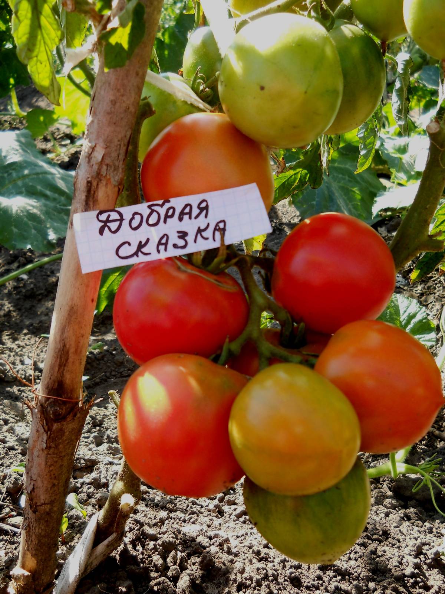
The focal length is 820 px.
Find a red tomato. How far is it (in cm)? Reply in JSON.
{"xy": [180, 424], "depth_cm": 38.5}
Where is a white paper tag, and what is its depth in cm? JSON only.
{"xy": [169, 228], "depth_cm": 43.0}
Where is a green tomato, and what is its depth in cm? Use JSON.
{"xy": [281, 81], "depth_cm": 40.5}
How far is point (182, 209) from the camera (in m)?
0.430
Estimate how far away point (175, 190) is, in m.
0.435
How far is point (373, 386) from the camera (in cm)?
38.0
